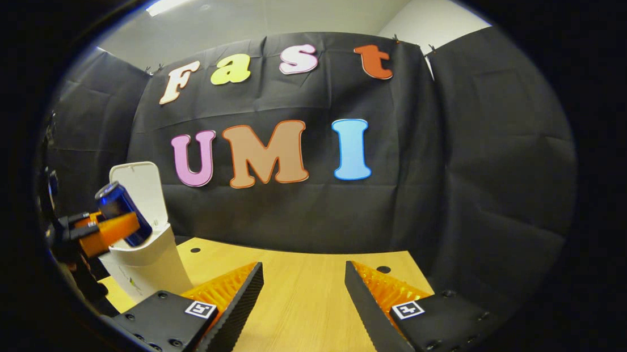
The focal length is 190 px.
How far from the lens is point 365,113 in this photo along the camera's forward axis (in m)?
0.78

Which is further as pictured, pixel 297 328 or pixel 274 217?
pixel 274 217

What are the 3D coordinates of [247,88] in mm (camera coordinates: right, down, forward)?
(-309, -495, 778)

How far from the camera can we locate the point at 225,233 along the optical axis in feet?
2.57

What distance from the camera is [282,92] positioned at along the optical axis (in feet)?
2.53

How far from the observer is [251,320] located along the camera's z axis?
30.9 cm

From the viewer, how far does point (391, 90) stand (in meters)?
0.78

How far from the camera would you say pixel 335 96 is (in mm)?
770

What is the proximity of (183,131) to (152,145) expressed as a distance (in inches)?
10.57

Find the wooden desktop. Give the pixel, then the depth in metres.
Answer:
(307, 321), 0.323 metres

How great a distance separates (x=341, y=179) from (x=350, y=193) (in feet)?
0.24

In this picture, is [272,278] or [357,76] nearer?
[272,278]

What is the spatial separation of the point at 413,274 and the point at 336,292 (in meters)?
0.29

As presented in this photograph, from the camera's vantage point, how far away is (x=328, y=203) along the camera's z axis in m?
0.77

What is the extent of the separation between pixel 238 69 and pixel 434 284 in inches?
69.43

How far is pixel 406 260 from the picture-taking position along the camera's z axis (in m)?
0.61

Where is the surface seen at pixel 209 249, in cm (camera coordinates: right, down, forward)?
(-48.4, 37.4, 70.6)

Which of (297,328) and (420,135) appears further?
(420,135)

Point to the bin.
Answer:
[143,258]
